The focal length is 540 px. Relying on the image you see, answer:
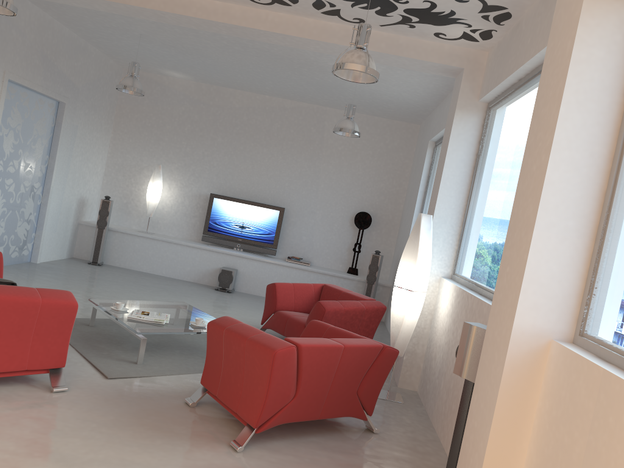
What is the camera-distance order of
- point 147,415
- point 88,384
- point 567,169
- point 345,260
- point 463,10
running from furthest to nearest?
point 345,260, point 463,10, point 88,384, point 147,415, point 567,169

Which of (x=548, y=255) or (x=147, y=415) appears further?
(x=147, y=415)

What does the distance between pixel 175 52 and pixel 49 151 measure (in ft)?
7.94

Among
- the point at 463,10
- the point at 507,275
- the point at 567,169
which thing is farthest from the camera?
the point at 463,10

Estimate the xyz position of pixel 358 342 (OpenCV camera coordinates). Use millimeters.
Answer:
(330, 776, 3876)

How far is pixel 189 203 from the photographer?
991 centimetres

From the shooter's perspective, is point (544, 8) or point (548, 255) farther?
point (544, 8)

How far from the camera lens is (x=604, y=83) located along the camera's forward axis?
264 cm

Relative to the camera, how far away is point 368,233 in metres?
9.79

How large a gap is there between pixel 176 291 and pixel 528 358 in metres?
6.36

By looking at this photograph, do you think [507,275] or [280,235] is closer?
[507,275]

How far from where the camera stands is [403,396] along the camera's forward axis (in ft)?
17.3

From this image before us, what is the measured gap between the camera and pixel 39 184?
8.06m

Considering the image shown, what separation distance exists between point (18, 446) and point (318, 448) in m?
1.85

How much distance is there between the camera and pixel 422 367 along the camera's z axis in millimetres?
5502

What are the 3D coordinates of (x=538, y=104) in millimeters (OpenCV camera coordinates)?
(1250, -713, 2975)

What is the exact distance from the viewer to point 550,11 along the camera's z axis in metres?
3.73

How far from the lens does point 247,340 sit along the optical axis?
3612 millimetres

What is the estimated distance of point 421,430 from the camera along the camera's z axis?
4.45 m

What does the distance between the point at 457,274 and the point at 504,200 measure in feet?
3.82

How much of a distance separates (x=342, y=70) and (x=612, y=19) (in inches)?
84.7

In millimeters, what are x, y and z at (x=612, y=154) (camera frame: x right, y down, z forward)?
(1473, -390, 2652)

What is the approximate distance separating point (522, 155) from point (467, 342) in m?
1.66
